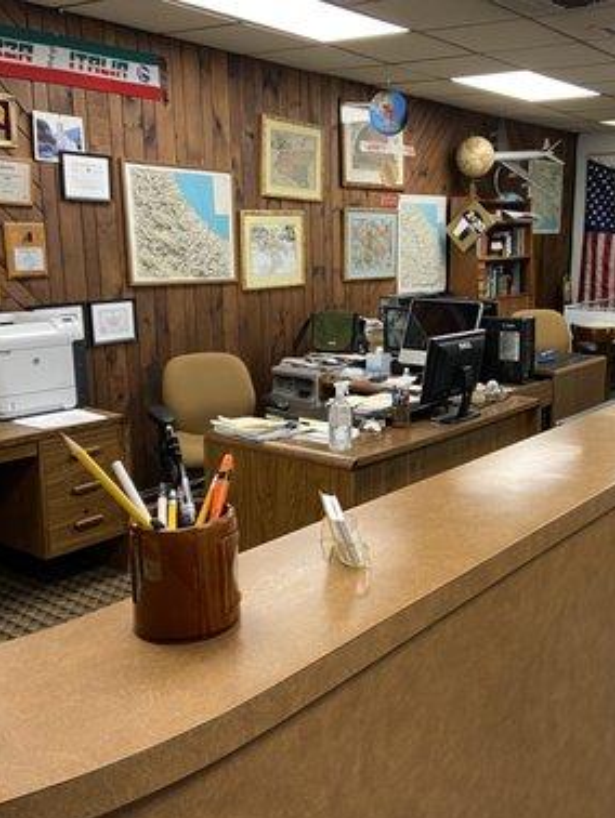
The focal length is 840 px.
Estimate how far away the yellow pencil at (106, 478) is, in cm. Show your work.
Edges: (60, 434), (151, 529)
Physical size across the view ≈ 13.1 cm
Size in the image = √((151 − 60)² + (529 − 434)²) = 132 px
Depth = focal length × physical size ÷ size in the image = 840 × 13.1 ÷ 132 = 83.4 cm
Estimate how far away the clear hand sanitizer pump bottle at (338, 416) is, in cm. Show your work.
Edges: (340, 380), (340, 451)
Physical size across the view ≈ 25.8 cm
Size in the image = 451 − 380 = 71 px
Depth = focal length × physical size ÷ size in the image = 840 × 25.8 ÷ 71 = 305.2 cm
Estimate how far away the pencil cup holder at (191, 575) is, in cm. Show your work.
Edges: (230, 508), (140, 638)
Physical size across the view ≈ 15.0 cm
Size in the image = √((230 − 140)² + (638 − 508)²) = 158 px
Depth = focal length × physical size ÷ size in the image = 840 × 15.0 ÷ 158 = 79.7 cm
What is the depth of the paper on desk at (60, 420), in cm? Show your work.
Edges: (21, 425), (100, 412)
Physical size across the view ≈ 34.6 cm
Size in the image = √((100 − 21)² + (425 − 412)²) = 80 px
Depth = focal length × physical size ÷ size in the image = 840 × 34.6 ÷ 80 = 363.3 cm
